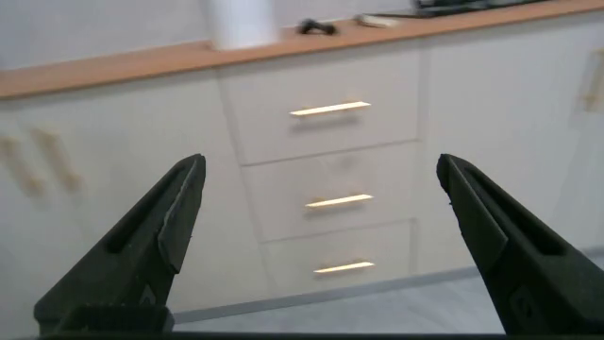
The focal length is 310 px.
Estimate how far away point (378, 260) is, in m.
0.858
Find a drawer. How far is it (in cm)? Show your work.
Pixel: (368, 75)
Edges: (234, 115), (417, 88)
Apparent span = sqrt((417 - 234)**2 + (115 - 88)**2) = 185 px
Physical span ~ 37.7 cm
Distance = focal length * physical span / apparent span = 310 * 37.7 / 185 = 63.2 cm
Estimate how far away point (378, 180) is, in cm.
73.2
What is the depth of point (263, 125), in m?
0.634
